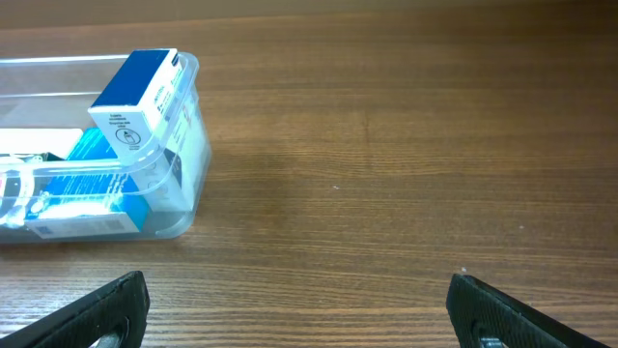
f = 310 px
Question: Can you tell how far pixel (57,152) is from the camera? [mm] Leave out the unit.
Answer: 281

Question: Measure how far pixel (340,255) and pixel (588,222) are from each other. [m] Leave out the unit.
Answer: 0.205

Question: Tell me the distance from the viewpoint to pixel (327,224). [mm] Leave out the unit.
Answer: 261

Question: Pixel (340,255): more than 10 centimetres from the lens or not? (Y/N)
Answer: Y

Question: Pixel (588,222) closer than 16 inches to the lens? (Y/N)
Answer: Y

